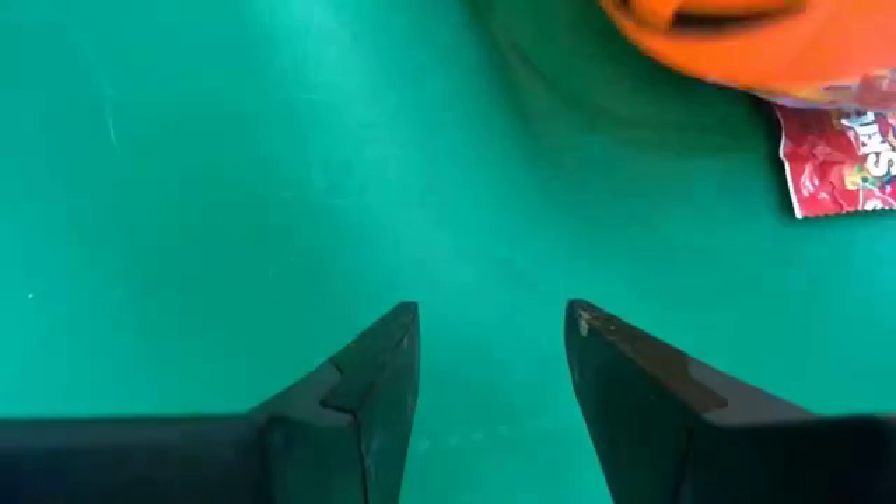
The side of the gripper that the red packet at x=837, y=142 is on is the right.
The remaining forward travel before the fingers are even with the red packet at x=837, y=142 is 10 cm.
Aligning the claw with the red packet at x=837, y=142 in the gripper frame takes 15 cm right and 3 cm up.
